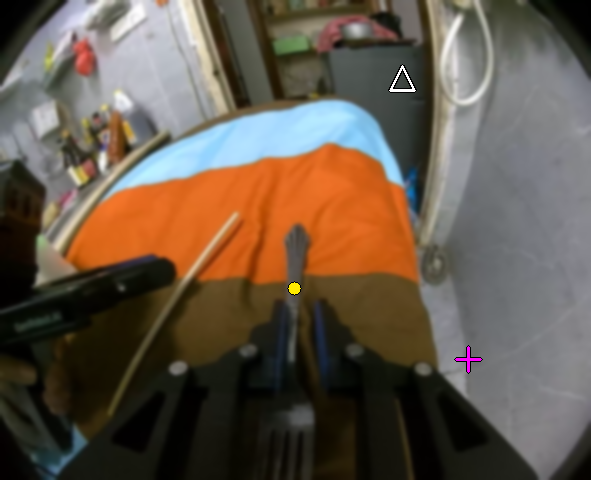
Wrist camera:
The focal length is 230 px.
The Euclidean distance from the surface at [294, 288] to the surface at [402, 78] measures 1.071 metres.
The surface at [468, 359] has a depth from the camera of 0.592 metres.
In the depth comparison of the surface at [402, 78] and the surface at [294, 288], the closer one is the surface at [294, 288].
